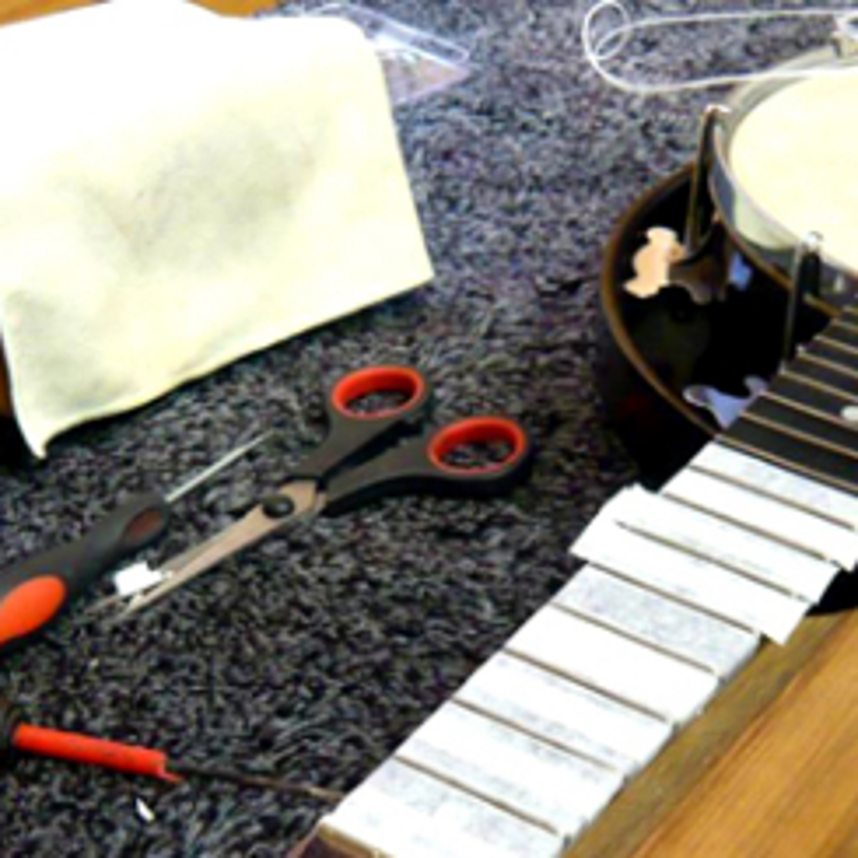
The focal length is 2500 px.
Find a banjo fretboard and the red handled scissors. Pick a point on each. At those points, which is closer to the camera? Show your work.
Banjo fretboard: pixel (674, 600), depth ≈ 66.4 cm
Red handled scissors: pixel (362, 471), depth ≈ 88.1 cm
Depths: 66.4 < 88.1
Answer: banjo fretboard
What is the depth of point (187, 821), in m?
0.759
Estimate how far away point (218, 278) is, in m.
0.925
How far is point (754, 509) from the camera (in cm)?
69.7
